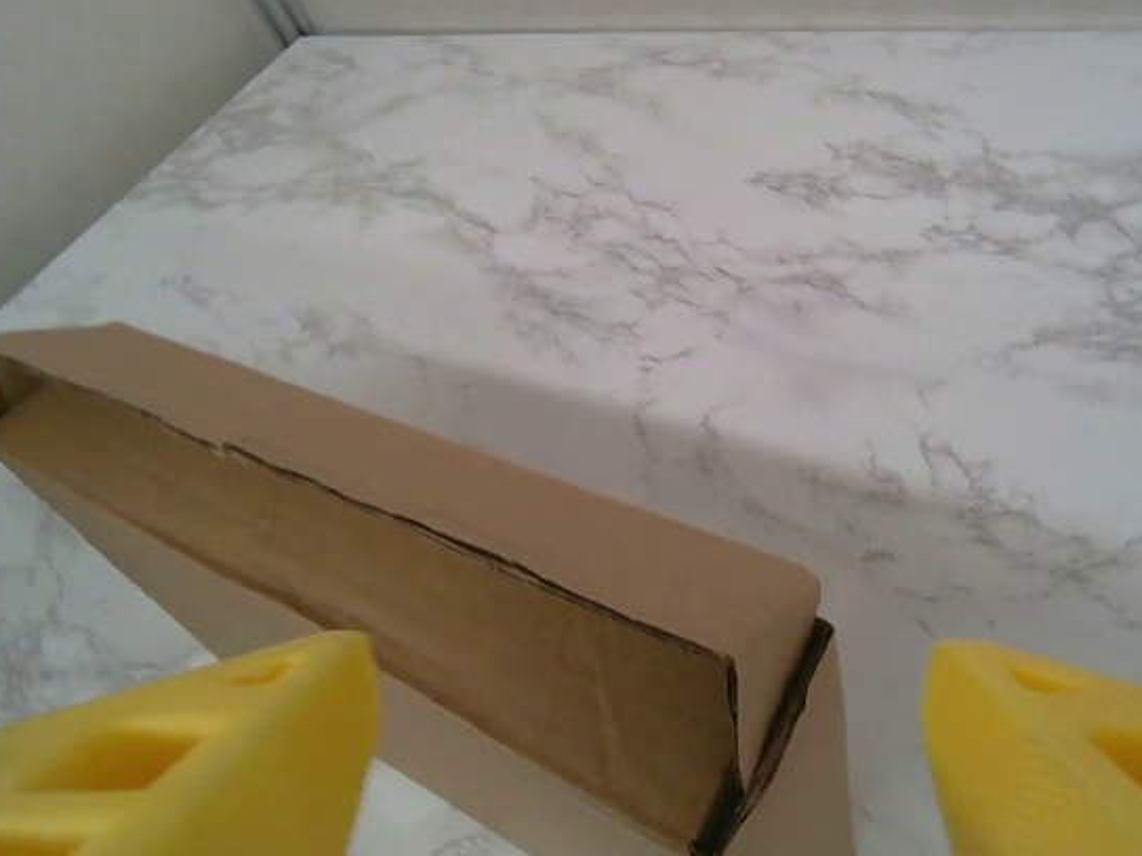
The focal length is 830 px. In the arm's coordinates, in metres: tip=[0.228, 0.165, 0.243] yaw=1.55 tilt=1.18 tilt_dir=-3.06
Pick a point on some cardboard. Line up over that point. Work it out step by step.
Cardboard: pixel (615, 682)
Where the gripper would land: (745, 822)
Offset right in the picture ~ -0.020 m
Offset up in the picture ~ 0.023 m
Picture right, in the arm's axes = (cos(yaw), sin(yaw)) = (cos(1.55), sin(1.55)) = (0.021, 1.000)
Picture up, in the arm's axes = (-sin(yaw), cos(yaw)) = (-1.000, 0.021)
Move = offset right * picture right + offset up * picture up = -0.020 * (0.021, 1.000) + 0.023 * (-1.000, 0.021) = (-0.023, -0.020) m
New position = tip + move = (0.228, 0.165) + (-0.023, -0.020) = (0.205, 0.145) m
Distance to move = sqrt((-0.023)**2 + (-0.020)**2) = 0.030 m
Lined up before the move (within 0.02 m)? 0.030 >= 0.02, so no
